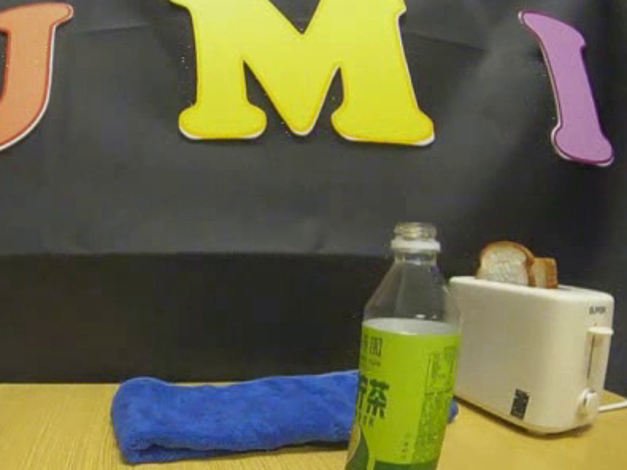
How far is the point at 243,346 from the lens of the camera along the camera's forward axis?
2.007ft

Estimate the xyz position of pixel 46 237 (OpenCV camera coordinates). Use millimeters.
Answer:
(-319, -5, 556)

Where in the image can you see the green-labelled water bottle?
(403,408)

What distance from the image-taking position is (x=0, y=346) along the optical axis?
1.738 ft

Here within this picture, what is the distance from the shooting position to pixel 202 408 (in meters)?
0.439

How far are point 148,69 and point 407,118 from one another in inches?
13.71

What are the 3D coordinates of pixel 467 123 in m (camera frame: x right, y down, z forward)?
(0.237, -0.189, 0.709)

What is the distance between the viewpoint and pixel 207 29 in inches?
25.54

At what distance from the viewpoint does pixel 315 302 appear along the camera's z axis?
2.085 feet

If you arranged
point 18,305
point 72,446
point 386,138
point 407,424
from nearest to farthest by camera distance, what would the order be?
point 407,424
point 72,446
point 18,305
point 386,138

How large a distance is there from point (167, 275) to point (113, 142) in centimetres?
20.6

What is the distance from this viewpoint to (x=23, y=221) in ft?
1.816

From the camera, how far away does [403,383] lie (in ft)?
0.857

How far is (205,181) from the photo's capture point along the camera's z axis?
61.6cm

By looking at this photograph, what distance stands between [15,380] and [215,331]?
27.2 cm

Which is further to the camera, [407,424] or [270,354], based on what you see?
[270,354]

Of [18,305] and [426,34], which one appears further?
[426,34]

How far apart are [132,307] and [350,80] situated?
452 millimetres
